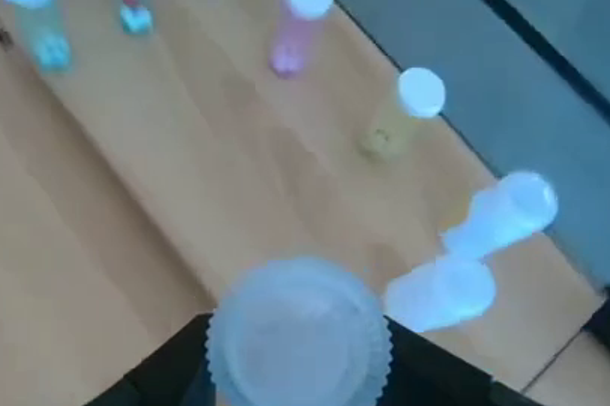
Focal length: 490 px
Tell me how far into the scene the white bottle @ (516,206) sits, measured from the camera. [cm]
About 24.2 cm from the camera.
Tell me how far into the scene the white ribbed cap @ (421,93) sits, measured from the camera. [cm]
About 24.9 cm from the camera.
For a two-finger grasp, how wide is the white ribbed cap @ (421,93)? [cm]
It's about 2.4 cm across.
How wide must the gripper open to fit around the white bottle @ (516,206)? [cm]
3.0 cm or so.
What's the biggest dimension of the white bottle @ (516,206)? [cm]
I make the white bottle @ (516,206) about 6.2 cm.
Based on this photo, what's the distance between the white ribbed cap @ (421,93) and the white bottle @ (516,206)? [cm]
Straight line: 7.4 cm.
